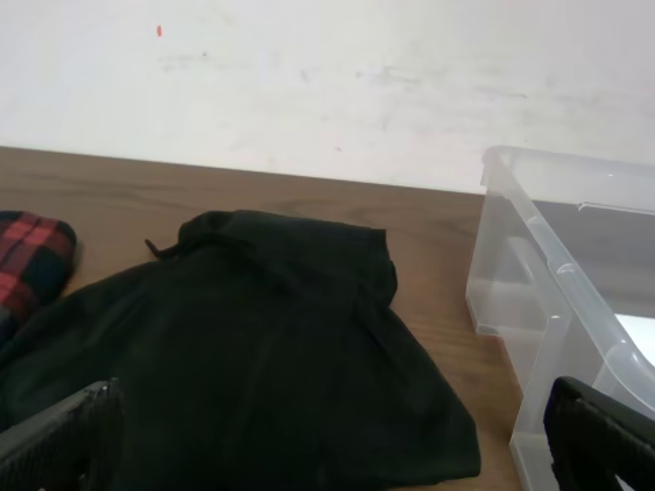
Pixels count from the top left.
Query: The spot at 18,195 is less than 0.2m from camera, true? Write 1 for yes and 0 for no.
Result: 0
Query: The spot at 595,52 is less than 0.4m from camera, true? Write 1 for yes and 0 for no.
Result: 0
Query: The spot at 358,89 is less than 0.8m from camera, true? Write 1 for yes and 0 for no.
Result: 1
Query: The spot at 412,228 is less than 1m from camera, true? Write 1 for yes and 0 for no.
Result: 1
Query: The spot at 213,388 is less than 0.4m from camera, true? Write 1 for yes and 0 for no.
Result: 1
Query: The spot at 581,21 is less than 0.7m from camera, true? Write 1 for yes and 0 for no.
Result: 1
